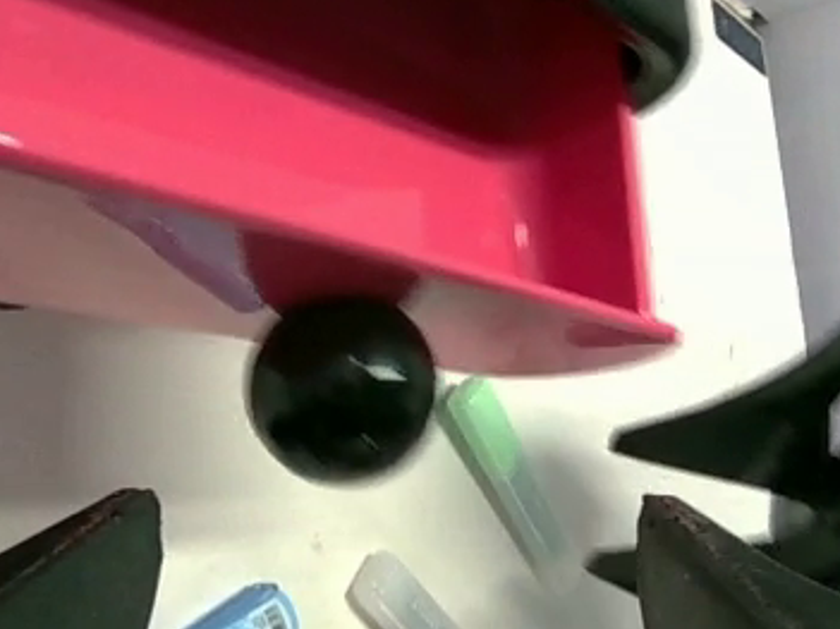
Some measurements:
### Tell me the distance from the viewpoint to the drawer at (x=159, y=89). Measure in centimeters. Number only.
15.7

### In the direction the gripper is pointing, how far off is the green-grey pen at (x=506, y=467), in centimeters? Number only.
16.1

### What direction, left or right, puts the gripper in line with the green-grey pen at (x=506, y=467)?
right

### Sideways, where's the drawer at (x=159, y=89) compared to the fingertips, in centimeters? Number only. Count left as positive.
+4.0

